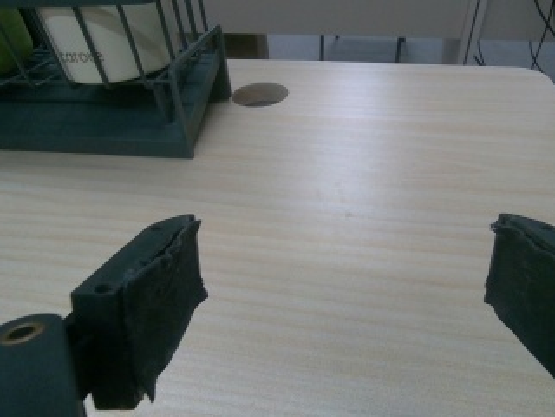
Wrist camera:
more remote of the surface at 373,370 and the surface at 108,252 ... the surface at 108,252
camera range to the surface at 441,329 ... 5.9 inches
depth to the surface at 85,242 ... 8.3 inches
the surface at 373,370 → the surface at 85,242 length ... 6.4 inches
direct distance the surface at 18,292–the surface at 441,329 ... 7.6 inches
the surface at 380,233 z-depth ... 7.6 inches
